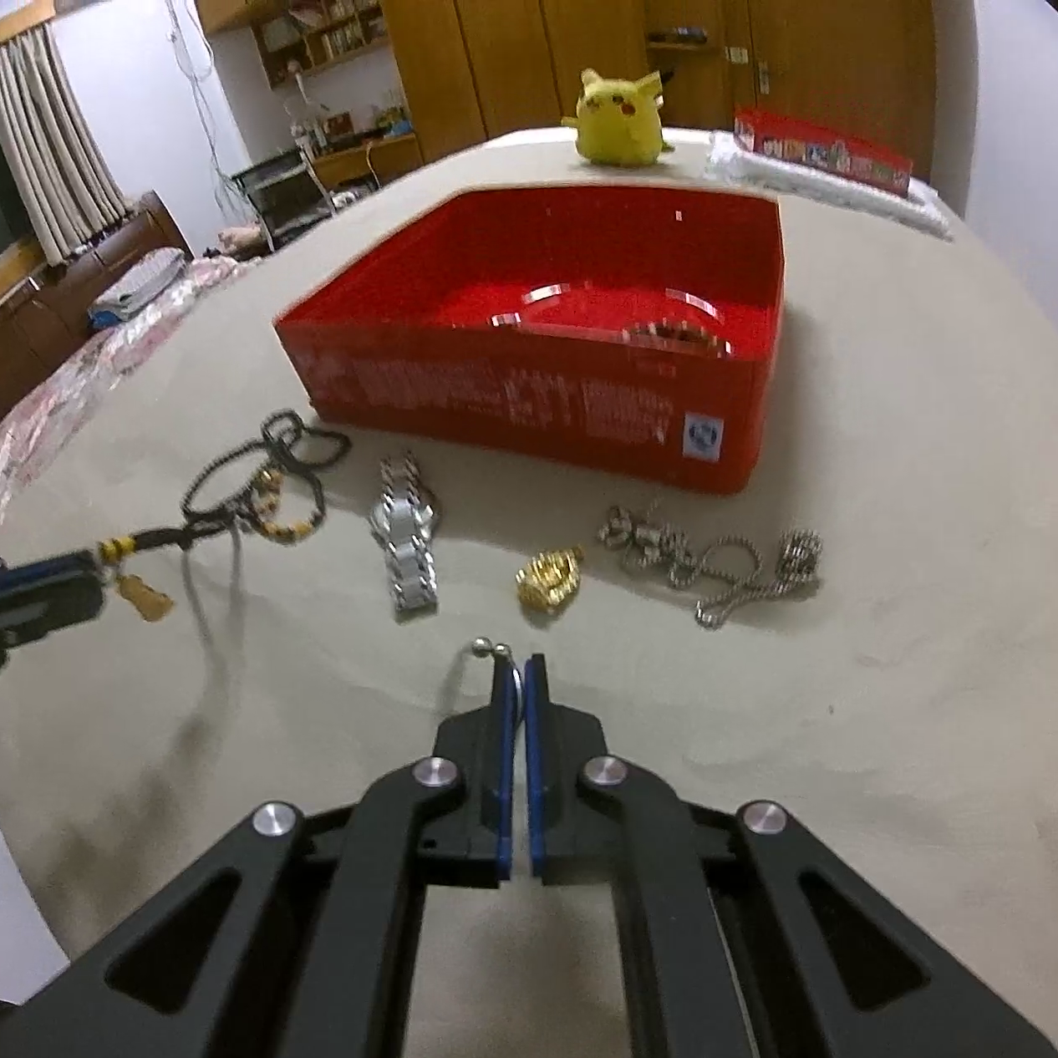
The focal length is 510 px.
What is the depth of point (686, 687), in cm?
15.7
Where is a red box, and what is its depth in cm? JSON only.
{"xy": [526, 307], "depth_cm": 32.4}
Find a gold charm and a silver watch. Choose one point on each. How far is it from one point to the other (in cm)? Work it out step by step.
Gold charm: pixel (550, 578), depth: about 18.5 cm
Silver watch: pixel (406, 515), depth: about 21.3 cm
Difference in the image plane: about 6.4 cm
Depth difference = 21.3 - 18.5 = 2.8 cm
Total distance = sqrt(difference in the image plane^2 + depth difference^2) = sqrt(6.4^2 + 2.8^2) = 7.0 cm
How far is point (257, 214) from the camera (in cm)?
194.2
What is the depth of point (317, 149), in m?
2.23
